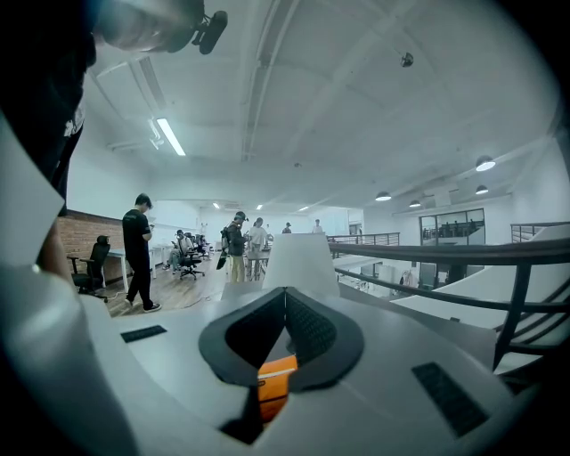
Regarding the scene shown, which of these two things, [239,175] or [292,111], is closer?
[292,111]

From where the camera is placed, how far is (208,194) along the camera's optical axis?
3.610 meters

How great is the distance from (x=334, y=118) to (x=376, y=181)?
11.371 feet

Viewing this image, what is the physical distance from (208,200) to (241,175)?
124.6 cm

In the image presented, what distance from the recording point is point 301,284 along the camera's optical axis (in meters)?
0.275

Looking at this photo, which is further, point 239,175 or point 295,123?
point 239,175

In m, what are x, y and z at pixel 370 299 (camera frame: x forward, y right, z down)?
(0.613, 0.462, 0.416)

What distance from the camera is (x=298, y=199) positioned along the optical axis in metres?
4.366

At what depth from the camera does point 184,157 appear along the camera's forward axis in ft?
10.529

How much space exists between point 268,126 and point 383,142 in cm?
304.8

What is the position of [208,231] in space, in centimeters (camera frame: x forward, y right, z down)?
(506.4, -314.9, 28.7)

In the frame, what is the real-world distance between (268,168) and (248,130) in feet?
4.630

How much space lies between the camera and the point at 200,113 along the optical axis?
1.956 metres

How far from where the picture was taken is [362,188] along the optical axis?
4.740 metres

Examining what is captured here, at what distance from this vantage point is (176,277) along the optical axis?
9.543ft

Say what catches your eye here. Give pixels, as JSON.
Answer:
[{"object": "packet", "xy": [276, 378]}]

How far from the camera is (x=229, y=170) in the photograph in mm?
3660

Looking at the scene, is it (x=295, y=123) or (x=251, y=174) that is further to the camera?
(x=251, y=174)
